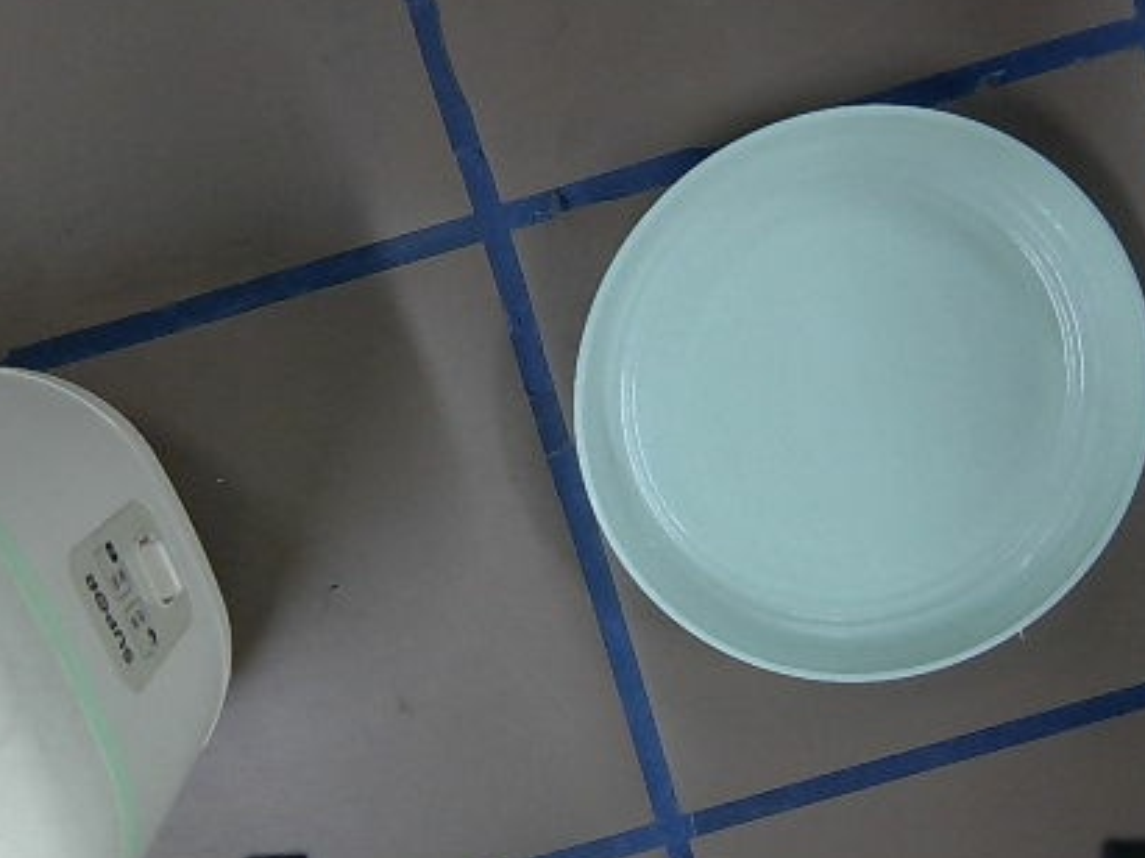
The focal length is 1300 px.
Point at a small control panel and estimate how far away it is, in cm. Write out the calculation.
Pixel: (132, 586)
Edge pixels: (100, 528), (166, 653)
Span in pixels = √((166 - 100)² + (653 - 528)²) = 141 px
Physical span ≈ 4.2 cm
Distance = focal length × physical span / span in pixels = 1300 × 4.2 / 141 = 38.7 cm
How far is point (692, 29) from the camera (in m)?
0.442
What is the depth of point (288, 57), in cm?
43.9
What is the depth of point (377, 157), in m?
0.446
